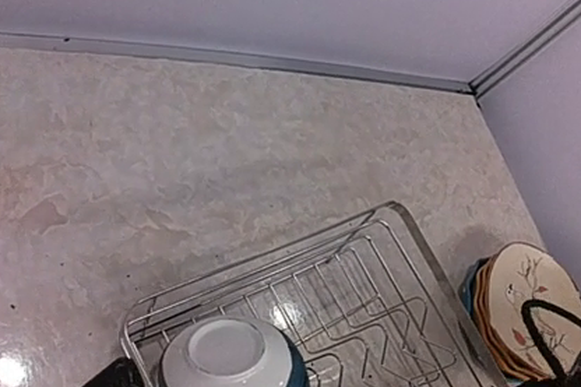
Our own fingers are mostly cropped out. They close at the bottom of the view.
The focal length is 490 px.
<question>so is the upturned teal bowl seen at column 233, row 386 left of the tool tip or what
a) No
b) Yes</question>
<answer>b</answer>
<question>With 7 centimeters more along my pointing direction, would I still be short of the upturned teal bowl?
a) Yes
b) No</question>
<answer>a</answer>
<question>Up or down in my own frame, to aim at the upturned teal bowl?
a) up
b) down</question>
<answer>b</answer>
